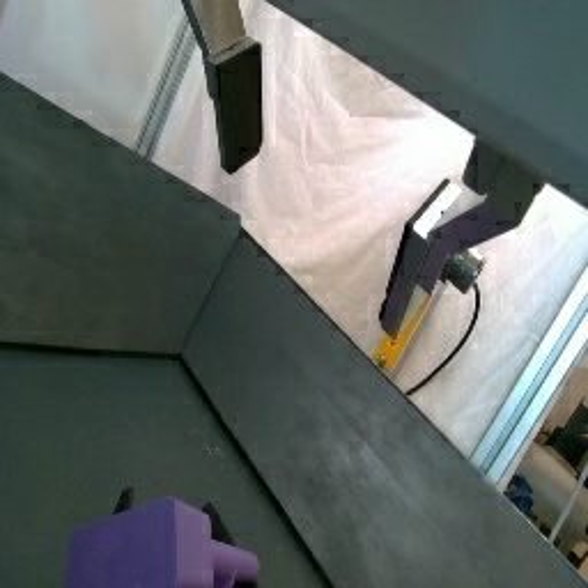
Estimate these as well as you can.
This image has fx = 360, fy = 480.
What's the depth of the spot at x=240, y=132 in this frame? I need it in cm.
Roughly 14.5 centimetres.
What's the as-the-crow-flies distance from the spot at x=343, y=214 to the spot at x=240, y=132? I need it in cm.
Estimated: 53.5 centimetres.
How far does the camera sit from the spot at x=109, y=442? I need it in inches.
Looks like 13.5 inches.
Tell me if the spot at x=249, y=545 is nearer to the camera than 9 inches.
no
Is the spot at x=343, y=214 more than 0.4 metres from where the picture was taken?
yes
